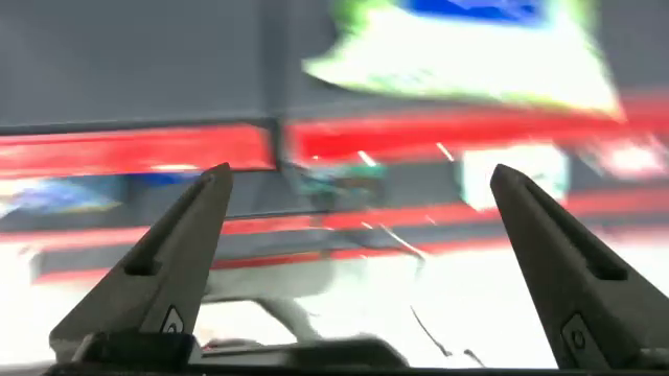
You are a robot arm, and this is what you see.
(1) For this image, is the spot at pixel [383, 45] less than 10 centimeters away from the camera? Reply YES or NO.
Solution: NO
(2) hey which is further back, the spot at pixel [171, 95] or the spot at pixel [106, 310]
Solution: spot at pixel [171, 95]
(3) Judge whether the spot at pixel [631, 321] lies more than 3 centimeters away from the camera. Reply YES or NO.
Solution: YES
(4) Need to know the nearer one: the spot at pixel [153, 66] or the spot at pixel [505, 26].
Solution: spot at pixel [505, 26]
(5) the spot at pixel [84, 134] further than 60 centimeters from cam
Reply YES or NO.
Solution: NO
(6) Length of the straight line joining the spot at pixel [84, 134] and the spot at pixel [631, 321]? [cm] Just the number.
Solution: 32.2
